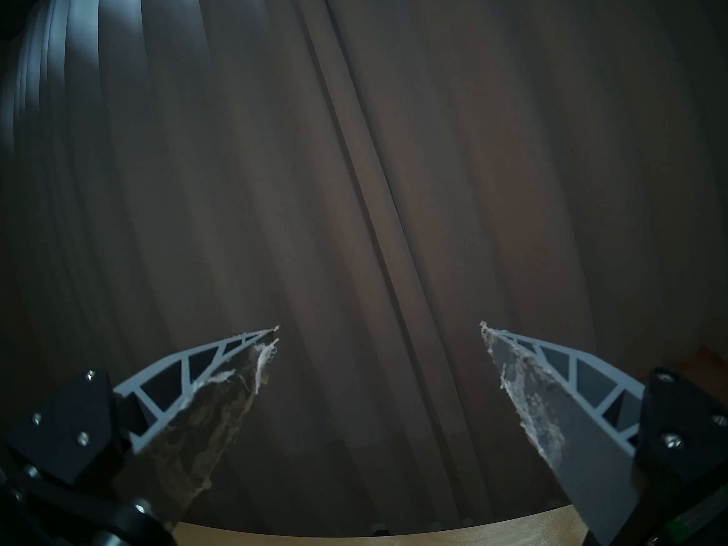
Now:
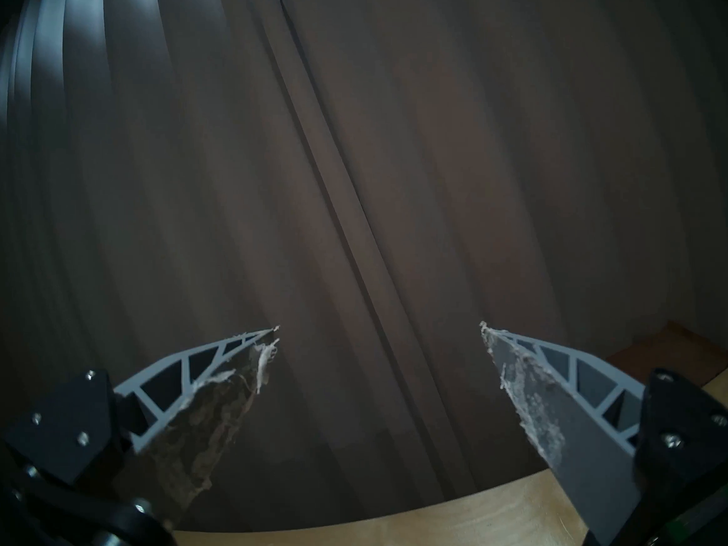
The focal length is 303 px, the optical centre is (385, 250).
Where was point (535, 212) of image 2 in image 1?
[578, 224]
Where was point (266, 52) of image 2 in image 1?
[305, 43]
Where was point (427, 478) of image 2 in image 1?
[441, 485]
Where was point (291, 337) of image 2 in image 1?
[315, 334]
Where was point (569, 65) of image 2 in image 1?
[622, 71]
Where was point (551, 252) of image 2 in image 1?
[591, 268]
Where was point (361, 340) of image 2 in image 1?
[386, 343]
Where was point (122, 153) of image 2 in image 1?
[157, 139]
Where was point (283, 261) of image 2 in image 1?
[313, 258]
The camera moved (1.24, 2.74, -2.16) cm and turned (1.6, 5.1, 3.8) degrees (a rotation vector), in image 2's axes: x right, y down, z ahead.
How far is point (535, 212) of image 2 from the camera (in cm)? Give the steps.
Same point in image 1: (578, 224)
Lens distortion: too large to triangulate
Depth ≈ 79.4 cm
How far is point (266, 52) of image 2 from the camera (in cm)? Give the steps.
Same point in image 1: (305, 43)
Lens distortion: too large to triangulate
Depth ≈ 70.9 cm
